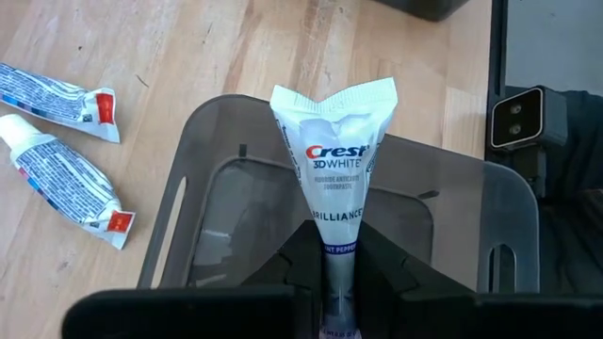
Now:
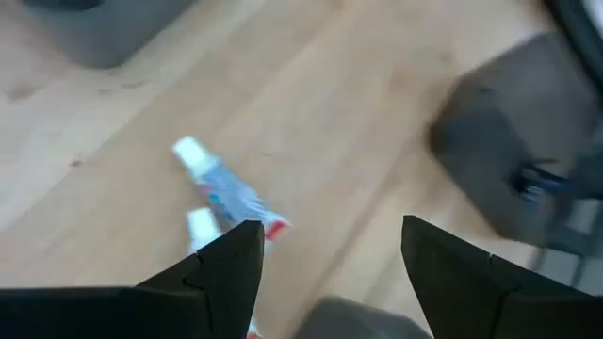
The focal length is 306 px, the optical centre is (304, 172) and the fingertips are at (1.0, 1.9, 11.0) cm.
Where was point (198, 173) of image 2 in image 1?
out of view
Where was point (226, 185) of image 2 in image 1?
[16, 82]
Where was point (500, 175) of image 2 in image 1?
out of view
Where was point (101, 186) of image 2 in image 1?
out of view
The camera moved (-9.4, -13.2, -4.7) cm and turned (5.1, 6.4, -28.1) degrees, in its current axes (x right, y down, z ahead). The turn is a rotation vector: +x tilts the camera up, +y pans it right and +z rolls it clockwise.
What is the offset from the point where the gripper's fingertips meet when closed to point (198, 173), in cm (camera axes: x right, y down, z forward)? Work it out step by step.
In image 1: out of view, so can't triangulate
Depth ≈ 21.4 cm
Right of the camera = (x - centre x) * depth / focal length = (198 - 304) * 21.4 / 306 = -7.4 cm
Down from the camera = (y - centre y) * depth / focal length = (173 - 172) * 21.4 / 306 = 0.1 cm
Offset = (right, down, depth) - fingertips = (-7.4, 0.1, 21.4) - (1.0, 1.9, 11.0) = (-8.4, -1.8, 10.4) cm
Between the fingers? no
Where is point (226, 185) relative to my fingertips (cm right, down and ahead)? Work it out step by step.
In image 1: (16, 82)
Lens distortion: small
Corrected for the turn = (16, 82) rotated by (-5.1, -6.4, 28.1) degrees = (39, -38)
Shift in y = -38 - 185 = -223 px
Pixels from centre = -38 - 172 = -210 px
Depth = (focal length * move down - pixels from centre * move ahead) / shift = (306 * (-13.2) - (-210) * (-4.7)) / (-223) = (-4039.2 - 987) / (-223) = -5026.2 / (-223) = 22.5 cm
Right of the camera = (x - centre x) * depth / focal length = (226 - 304) * 22.5 / 306 = -5.7 cm
Down from the camera = (y - centre y) * depth / focal length = (185 - 172) * 22.5 / 306 = 1.0 cm
Offset = (right, down, depth) - fingertips = (-5.7, 1.0, 22.5) - (1.0, 1.9, 11.0) = (-6.7, -0.9, 11.5) cm
Between the fingers? no
